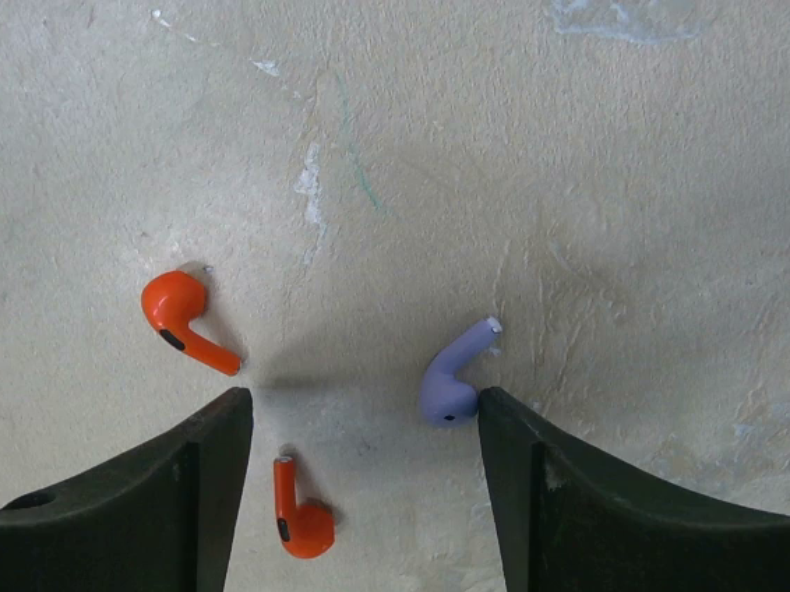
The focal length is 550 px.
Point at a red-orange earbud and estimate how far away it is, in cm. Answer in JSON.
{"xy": [172, 299], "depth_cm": 14.1}
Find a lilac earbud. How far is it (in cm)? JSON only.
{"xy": [448, 401], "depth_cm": 15.0}
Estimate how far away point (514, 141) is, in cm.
12.8
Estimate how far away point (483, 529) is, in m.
0.168
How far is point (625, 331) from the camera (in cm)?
14.1
